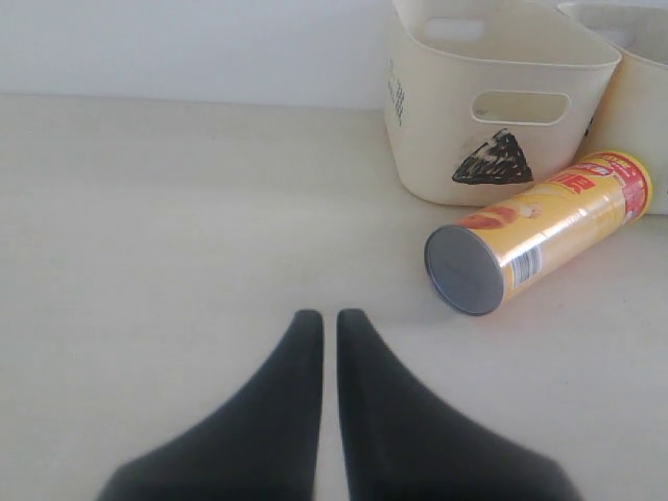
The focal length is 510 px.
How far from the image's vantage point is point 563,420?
30.9 centimetres

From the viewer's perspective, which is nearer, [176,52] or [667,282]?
[667,282]

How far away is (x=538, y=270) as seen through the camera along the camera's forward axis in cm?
35.1

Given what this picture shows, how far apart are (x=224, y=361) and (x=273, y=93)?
40.9 cm

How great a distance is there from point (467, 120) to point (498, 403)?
0.221 m

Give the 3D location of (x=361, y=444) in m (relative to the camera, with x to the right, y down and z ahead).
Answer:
(0.004, 0.026, 0.062)

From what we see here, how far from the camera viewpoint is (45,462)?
0.265m

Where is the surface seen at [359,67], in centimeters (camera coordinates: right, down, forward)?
(3.4, -19.5, 62.9)

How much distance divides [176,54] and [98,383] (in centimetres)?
42.8

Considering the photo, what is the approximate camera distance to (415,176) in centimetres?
48.0

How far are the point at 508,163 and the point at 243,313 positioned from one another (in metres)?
0.258

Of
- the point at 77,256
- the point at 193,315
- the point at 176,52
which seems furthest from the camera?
the point at 176,52

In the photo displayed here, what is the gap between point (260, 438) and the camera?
0.064m

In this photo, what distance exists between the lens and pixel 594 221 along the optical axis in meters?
0.385

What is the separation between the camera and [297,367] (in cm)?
8.7

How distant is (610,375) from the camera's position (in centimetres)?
34.0

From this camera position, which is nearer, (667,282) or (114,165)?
(667,282)

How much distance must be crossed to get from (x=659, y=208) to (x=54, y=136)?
608 mm

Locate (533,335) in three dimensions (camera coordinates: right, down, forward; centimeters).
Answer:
(14.2, 7.6, 36.3)

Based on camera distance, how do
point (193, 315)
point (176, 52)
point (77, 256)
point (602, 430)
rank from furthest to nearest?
point (176, 52)
point (77, 256)
point (193, 315)
point (602, 430)

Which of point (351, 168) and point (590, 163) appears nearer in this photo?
point (590, 163)

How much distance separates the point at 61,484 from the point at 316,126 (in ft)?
1.477

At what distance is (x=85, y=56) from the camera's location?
609 mm
